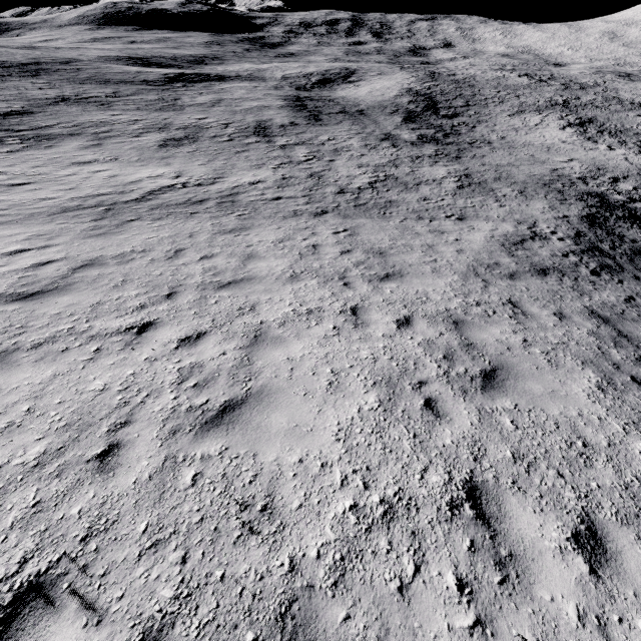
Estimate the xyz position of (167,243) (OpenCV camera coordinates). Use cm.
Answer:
(-471, -236, 988)

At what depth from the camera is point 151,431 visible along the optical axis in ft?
13.0

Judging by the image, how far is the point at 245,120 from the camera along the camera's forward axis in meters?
31.1

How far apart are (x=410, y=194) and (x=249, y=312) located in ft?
47.5

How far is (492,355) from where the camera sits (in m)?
5.84

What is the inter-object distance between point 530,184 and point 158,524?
88.0ft

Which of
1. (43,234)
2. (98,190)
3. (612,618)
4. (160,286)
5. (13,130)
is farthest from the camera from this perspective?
(13,130)

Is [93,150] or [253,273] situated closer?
[253,273]

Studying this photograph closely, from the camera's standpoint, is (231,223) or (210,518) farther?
(231,223)

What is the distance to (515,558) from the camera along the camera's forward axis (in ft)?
9.62

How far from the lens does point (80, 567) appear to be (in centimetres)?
275

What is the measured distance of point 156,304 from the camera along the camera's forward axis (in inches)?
266

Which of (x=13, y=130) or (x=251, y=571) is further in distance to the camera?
(x=13, y=130)

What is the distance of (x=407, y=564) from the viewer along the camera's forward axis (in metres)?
2.84

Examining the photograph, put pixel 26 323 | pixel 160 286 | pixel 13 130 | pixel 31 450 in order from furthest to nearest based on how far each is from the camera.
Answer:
pixel 13 130, pixel 160 286, pixel 26 323, pixel 31 450

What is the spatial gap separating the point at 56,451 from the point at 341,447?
3.29m

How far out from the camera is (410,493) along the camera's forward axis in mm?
3396

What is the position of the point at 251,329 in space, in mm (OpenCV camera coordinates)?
(-1303, 162, 6086)

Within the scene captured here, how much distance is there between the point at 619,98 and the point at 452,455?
6952 centimetres

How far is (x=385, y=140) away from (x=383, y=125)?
7680 mm

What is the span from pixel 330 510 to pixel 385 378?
2237 mm

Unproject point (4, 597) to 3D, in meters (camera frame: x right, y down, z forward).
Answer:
(-2.53, 2.22, 2.56)

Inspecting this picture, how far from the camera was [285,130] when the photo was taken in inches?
1143
